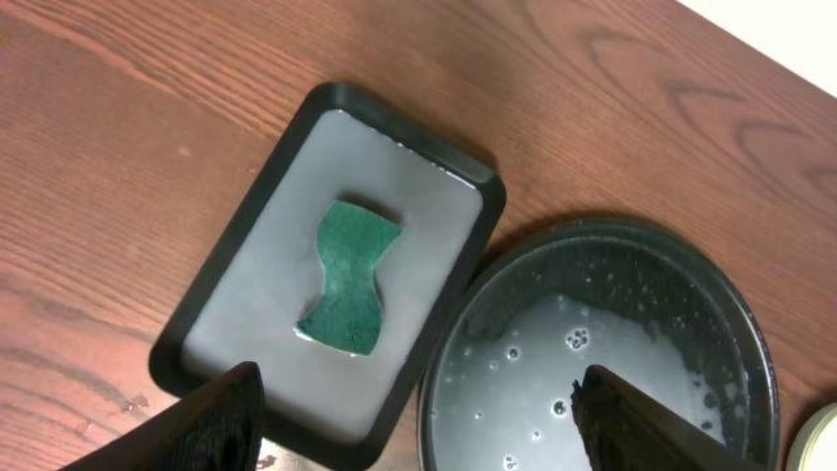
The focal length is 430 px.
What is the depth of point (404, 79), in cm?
40.1
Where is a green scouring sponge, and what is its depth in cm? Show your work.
Location: (356, 234)
Edges: (334, 347), (364, 209)
Apparent size = sqrt((364 - 334)^2 + (347 - 209)^2) = 141 px
Actual size: about 11.6 cm
Depth = focal length * actual size / apparent size = 430 * 11.6 / 141 = 35.4 cm
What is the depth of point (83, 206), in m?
0.342
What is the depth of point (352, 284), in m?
0.346
